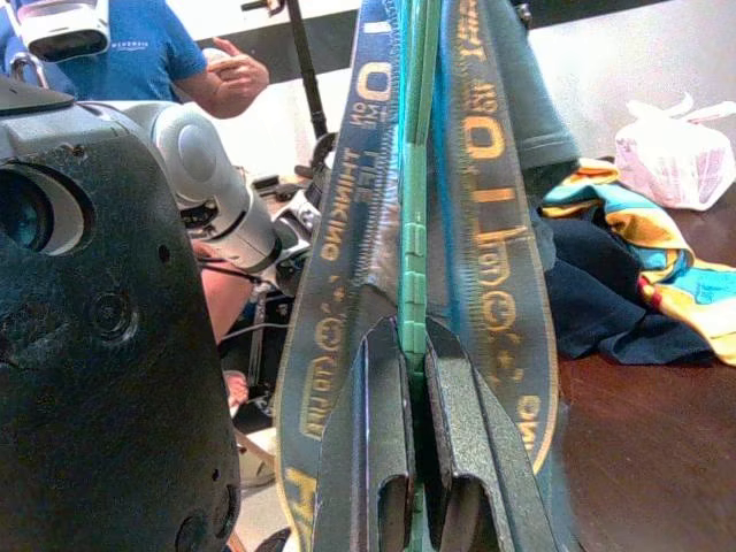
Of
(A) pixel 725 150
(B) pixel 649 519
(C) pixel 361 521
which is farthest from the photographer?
(A) pixel 725 150

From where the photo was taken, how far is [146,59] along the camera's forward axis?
860mm

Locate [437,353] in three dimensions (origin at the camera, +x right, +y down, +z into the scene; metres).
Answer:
(0.013, 0.015, 0.083)

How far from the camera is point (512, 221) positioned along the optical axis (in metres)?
0.13

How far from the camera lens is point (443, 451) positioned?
68 millimetres

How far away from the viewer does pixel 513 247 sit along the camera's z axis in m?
0.13

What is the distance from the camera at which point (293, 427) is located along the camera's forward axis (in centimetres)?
12.3

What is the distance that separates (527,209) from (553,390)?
0.06m

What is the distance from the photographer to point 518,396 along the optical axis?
12.2cm

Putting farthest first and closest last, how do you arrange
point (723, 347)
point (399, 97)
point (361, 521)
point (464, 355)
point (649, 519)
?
point (723, 347)
point (649, 519)
point (399, 97)
point (464, 355)
point (361, 521)

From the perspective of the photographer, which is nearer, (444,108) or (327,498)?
(327,498)

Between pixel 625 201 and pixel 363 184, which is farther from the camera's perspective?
pixel 625 201

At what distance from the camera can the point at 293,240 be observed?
1.440 ft

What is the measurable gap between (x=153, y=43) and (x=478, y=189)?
0.94m

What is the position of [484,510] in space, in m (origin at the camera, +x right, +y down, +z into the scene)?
(0.016, 0.032, 0.062)

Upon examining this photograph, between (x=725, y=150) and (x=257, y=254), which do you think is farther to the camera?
(x=725, y=150)

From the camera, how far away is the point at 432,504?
0.07 meters

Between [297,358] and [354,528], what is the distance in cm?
7.0

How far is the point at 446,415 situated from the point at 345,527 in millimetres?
22

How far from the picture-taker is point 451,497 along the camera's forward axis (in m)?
0.07

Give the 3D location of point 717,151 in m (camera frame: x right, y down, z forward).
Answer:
(0.552, -0.185, 0.725)

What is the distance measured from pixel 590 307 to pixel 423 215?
16.52 inches

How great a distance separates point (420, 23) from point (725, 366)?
0.48 meters
